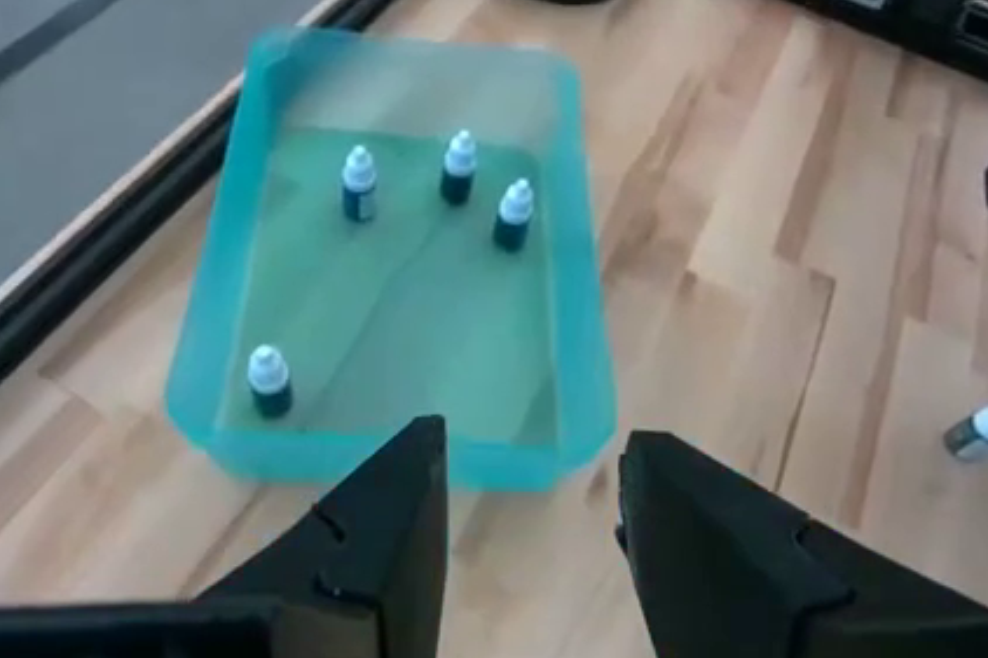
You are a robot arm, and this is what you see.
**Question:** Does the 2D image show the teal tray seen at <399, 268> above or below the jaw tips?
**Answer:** The teal tray seen at <399, 268> appears above the jaw tips in the 2D image.

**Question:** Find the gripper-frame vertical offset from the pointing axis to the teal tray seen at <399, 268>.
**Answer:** Move the gripper 2.5 inches down.

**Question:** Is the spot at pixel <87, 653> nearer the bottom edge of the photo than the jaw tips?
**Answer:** Yes.

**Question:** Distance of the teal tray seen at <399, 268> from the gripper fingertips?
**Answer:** Close to 13.0 inches.

